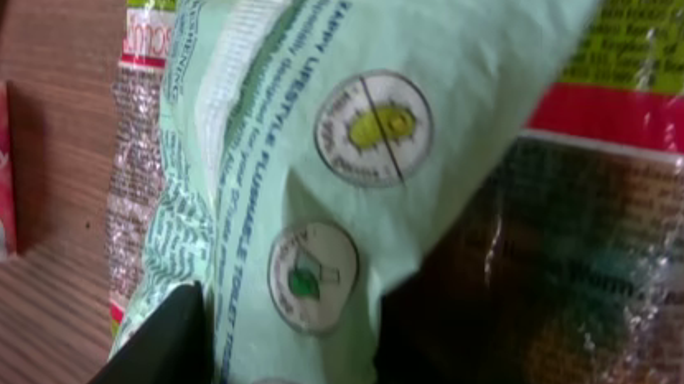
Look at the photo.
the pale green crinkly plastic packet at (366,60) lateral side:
right
